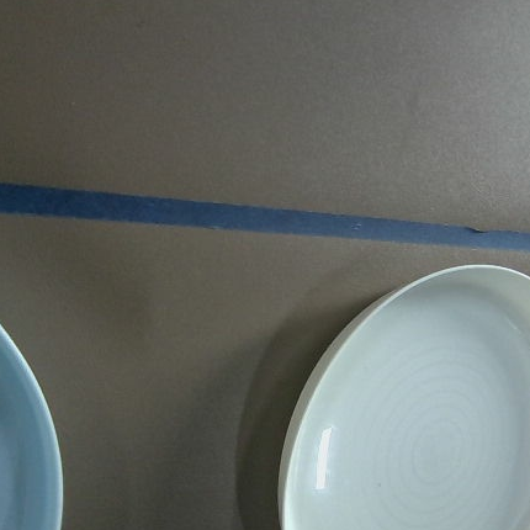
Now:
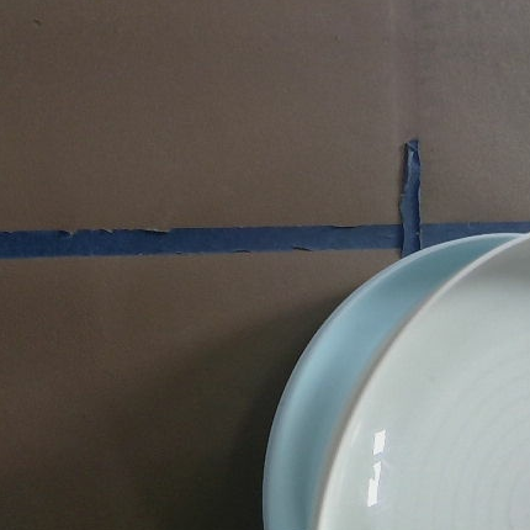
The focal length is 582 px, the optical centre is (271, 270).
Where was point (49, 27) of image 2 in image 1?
out of view
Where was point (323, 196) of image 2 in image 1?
out of view
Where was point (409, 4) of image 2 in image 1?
out of view
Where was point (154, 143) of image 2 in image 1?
out of view
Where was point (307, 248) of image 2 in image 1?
out of view
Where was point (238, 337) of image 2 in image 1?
out of view
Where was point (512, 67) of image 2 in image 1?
out of view
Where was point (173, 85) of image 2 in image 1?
out of view
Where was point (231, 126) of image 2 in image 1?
out of view
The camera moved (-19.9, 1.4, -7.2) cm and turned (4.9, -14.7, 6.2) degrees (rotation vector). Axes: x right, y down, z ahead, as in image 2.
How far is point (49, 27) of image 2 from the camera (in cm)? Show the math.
Same point in image 1: out of view, so can't triangulate
Estimated depth ≈ 21.0 cm
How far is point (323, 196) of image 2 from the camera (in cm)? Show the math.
Same point in image 1: out of view, so can't triangulate
Estimated depth ≈ 22.7 cm
